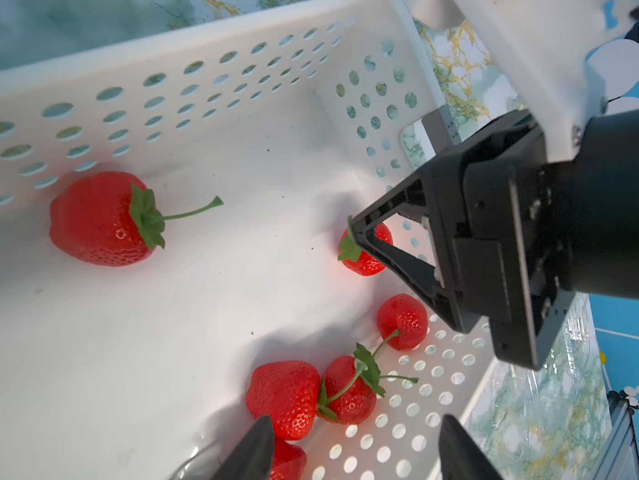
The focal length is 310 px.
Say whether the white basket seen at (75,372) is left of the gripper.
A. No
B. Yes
B
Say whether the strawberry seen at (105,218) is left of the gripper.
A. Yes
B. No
A
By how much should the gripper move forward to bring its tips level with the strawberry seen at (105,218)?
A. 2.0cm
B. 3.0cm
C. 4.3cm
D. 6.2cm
D
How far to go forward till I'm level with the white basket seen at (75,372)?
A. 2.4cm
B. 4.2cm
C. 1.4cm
B
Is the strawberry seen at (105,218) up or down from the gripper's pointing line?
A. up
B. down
A
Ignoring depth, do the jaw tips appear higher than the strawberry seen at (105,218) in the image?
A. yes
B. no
B
